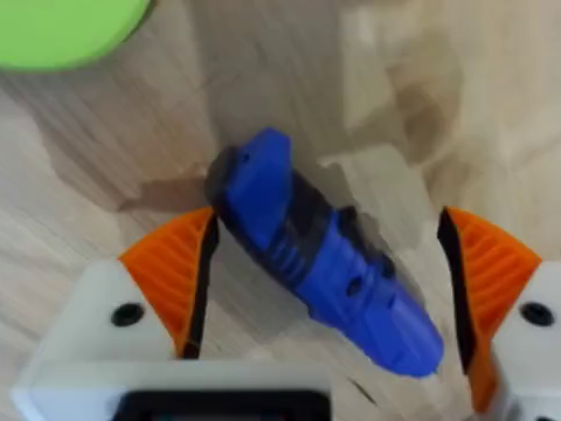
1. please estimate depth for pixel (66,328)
146 mm
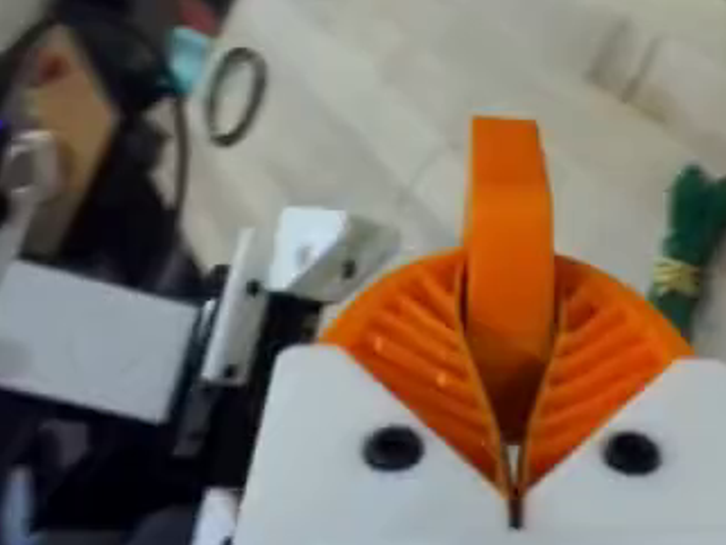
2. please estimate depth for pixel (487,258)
154 mm
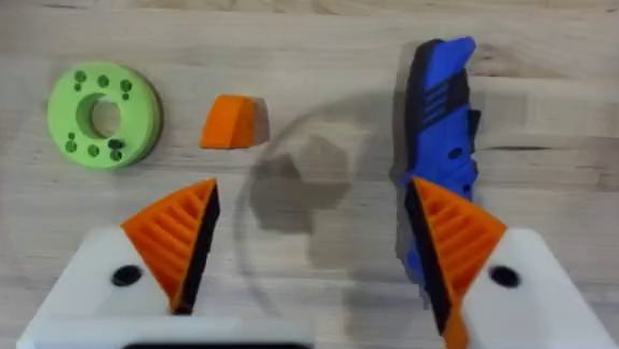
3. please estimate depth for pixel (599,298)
344 mm
